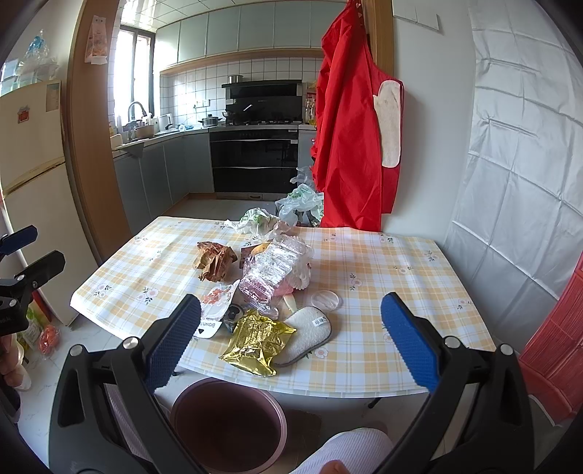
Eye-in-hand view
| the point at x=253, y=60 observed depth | 80.4 inches |
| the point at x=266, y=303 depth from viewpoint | 18.2 inches |
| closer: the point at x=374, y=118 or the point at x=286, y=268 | The point at x=286, y=268 |
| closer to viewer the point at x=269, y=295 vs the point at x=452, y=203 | The point at x=269, y=295 |
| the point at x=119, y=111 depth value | 62.5 inches |
